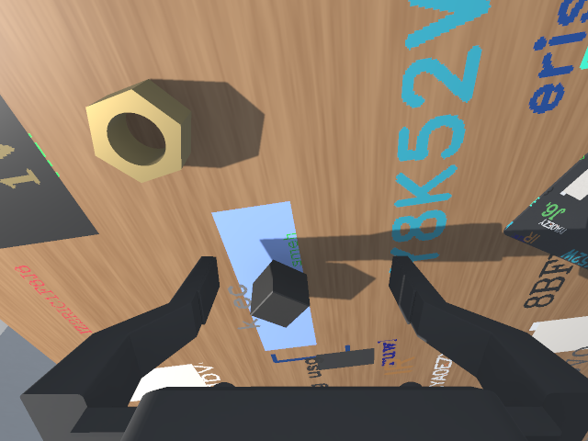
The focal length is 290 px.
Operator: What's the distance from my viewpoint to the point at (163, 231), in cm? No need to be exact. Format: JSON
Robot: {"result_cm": 13}
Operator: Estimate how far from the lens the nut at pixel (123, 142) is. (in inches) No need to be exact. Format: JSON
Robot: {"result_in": 4}
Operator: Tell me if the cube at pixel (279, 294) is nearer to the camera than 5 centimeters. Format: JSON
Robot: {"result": false}
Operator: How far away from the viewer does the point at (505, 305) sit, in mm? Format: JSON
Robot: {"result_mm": 170}
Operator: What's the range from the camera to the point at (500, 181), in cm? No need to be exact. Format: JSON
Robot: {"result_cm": 12}
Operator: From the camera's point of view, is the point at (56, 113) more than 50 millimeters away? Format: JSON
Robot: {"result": true}
